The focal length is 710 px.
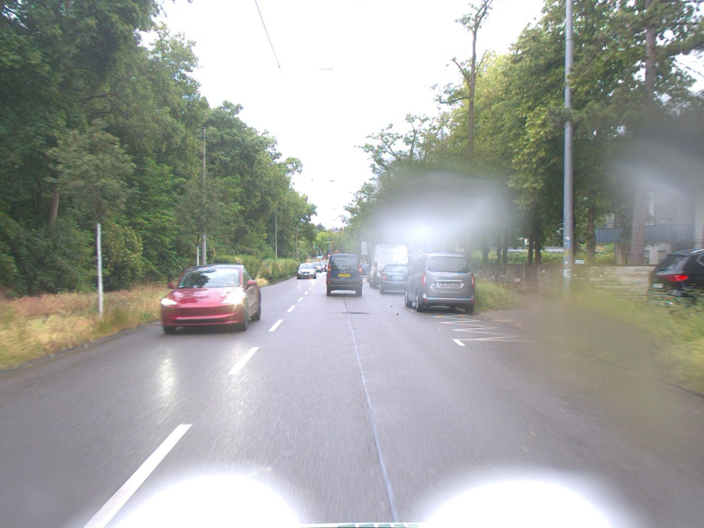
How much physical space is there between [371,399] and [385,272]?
27.1m

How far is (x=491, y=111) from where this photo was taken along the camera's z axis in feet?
117

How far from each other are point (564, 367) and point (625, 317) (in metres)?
2.97

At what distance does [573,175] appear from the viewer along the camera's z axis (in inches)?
1116

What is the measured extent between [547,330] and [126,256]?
25.0 m

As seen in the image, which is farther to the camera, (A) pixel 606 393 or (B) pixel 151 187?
(B) pixel 151 187

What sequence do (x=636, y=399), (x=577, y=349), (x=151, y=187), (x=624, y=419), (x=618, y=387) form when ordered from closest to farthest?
1. (x=624, y=419)
2. (x=636, y=399)
3. (x=618, y=387)
4. (x=577, y=349)
5. (x=151, y=187)

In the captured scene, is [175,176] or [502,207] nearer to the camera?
[502,207]

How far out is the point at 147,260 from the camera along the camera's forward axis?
141 feet

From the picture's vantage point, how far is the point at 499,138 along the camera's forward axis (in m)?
30.3

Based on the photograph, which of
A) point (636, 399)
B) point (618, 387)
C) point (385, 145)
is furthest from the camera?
point (385, 145)

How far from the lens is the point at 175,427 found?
257 inches

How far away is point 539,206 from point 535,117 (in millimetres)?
3314

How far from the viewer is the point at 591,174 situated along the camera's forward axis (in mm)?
25484

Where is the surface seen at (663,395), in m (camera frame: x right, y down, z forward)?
(3.68, 1.48, 8.38)

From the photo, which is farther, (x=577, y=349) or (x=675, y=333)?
(x=577, y=349)

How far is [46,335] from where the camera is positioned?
12763mm

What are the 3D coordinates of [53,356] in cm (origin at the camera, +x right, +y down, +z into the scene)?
(-490, 145, 1170)

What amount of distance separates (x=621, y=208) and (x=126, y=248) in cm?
2401

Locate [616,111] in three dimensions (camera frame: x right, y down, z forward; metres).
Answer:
(8.20, -4.52, 21.97)

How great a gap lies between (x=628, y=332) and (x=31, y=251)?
71.3ft

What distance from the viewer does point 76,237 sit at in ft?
94.1

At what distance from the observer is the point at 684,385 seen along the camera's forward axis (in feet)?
29.7
